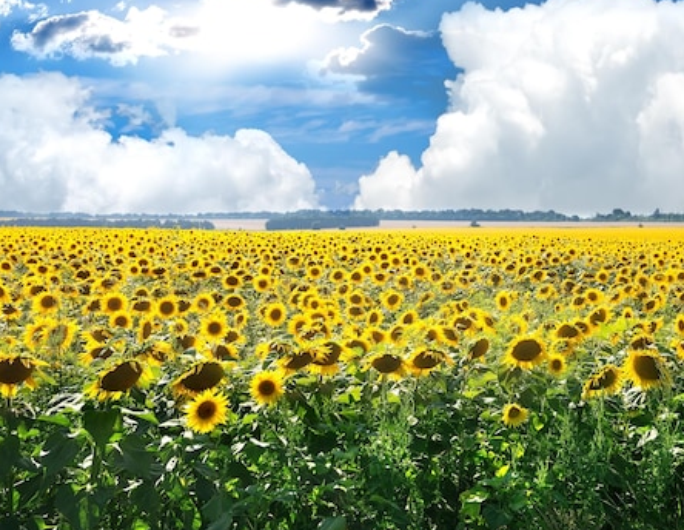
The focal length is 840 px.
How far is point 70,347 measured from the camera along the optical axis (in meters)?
7.22

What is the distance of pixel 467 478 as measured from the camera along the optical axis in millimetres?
5221

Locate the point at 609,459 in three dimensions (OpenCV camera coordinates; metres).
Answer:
(1.75, 1.28, 5.56)

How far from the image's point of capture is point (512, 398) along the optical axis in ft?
19.0

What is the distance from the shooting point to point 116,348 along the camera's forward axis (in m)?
6.20

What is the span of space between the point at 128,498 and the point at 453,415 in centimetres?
217

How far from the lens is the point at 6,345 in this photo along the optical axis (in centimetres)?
717

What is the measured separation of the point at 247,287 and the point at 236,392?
27.6 ft

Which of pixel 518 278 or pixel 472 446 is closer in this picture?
pixel 472 446

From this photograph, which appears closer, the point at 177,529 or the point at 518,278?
the point at 177,529

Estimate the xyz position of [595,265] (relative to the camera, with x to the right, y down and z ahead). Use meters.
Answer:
(5.82, 0.02, 19.27)

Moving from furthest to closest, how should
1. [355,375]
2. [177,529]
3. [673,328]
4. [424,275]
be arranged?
[424,275], [673,328], [355,375], [177,529]

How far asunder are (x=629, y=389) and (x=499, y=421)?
117 cm

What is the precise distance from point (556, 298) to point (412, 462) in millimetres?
8833

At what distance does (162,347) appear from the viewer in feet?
17.6

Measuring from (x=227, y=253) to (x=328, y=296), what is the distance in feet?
27.8

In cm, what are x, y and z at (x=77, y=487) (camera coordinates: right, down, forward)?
(-144, 121, 459)

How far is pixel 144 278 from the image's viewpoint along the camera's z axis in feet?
52.1

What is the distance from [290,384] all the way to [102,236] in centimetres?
2448

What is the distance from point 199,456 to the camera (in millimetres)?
4783

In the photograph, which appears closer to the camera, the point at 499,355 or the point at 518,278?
the point at 499,355

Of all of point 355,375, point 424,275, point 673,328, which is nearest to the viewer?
point 355,375

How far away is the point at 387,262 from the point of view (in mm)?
17473
